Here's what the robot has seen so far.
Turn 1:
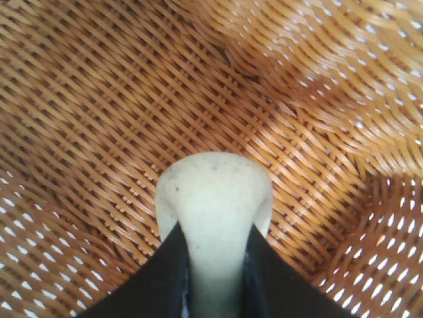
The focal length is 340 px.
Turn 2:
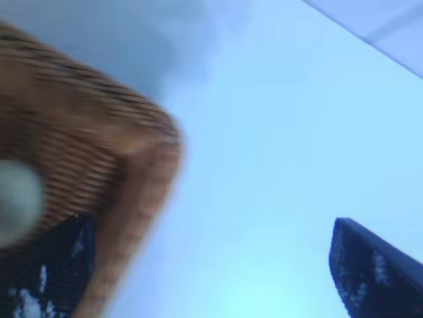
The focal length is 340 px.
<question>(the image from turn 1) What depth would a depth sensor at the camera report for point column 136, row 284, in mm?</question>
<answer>77 millimetres.</answer>
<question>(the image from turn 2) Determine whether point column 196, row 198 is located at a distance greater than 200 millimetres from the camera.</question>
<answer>Yes.</answer>
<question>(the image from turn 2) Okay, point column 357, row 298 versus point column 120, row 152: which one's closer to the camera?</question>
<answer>Point column 357, row 298.</answer>
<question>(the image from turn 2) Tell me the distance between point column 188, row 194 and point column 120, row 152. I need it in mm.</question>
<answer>65 millimetres.</answer>
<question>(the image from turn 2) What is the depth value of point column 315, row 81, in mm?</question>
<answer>299 millimetres.</answer>
